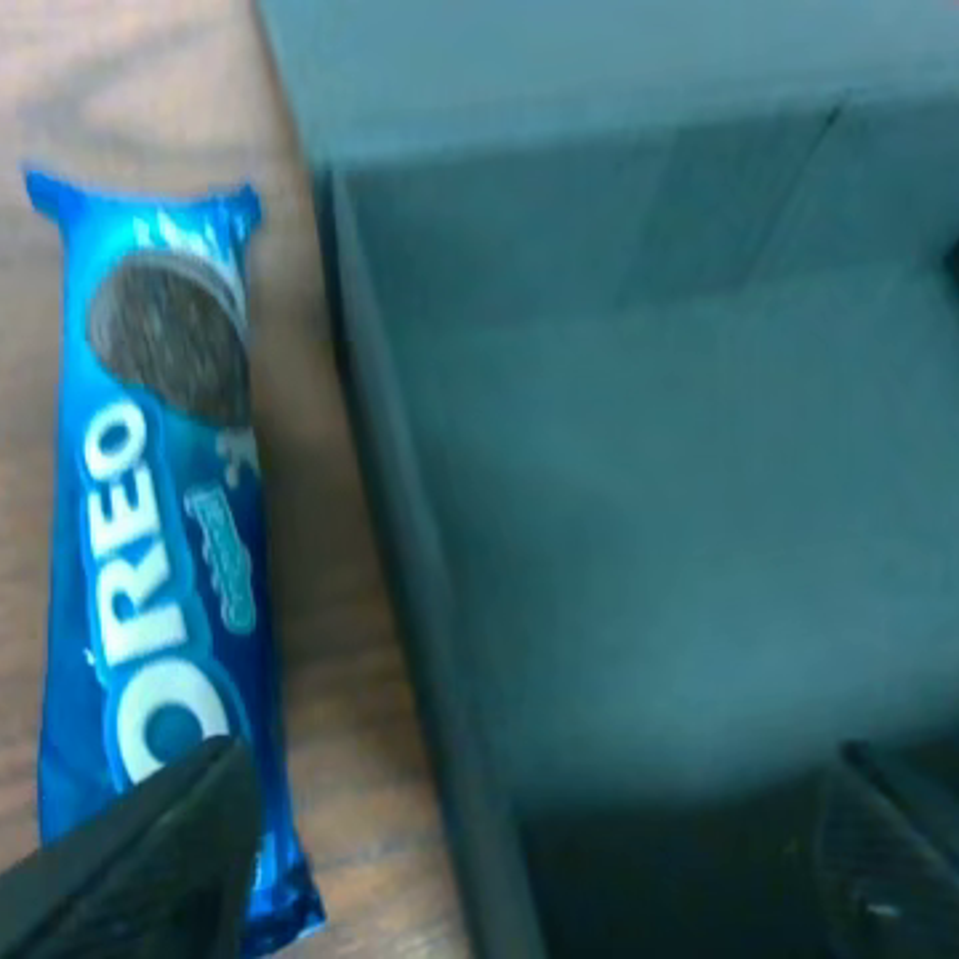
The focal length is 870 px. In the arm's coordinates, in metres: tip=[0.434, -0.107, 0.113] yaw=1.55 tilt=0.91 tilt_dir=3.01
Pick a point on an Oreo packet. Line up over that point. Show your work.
Oreo packet: pixel (163, 653)
Going straight down, the gripper lands at: (492, 814)
Offset right in the picture ≈ -0.063 m
Offset up in the picture ≈ 0.031 m
Picture right, in the arm's axes = (cos(yaw), sin(yaw)) = (cos(1.55), sin(1.55)) = (0.021, 1.000)
Picture up, in the arm's axes = (-sin(yaw), cos(yaw)) = (-1.000, 0.021)
Move = offset right × picture right + offset up × picture up = -0.063 × (0.021, 1.000) + 0.031 × (-1.000, 0.021) = (-0.032, -0.062) m
Target = tip + move = (0.434, -0.107) + (-0.032, -0.062) = (0.402, -0.169) m
Length of the move = √((-0.032)² + (-0.062)²) = 0.070 m
Lined up already (within 0.02 m)? 0.070 ≥ 0.02, so no
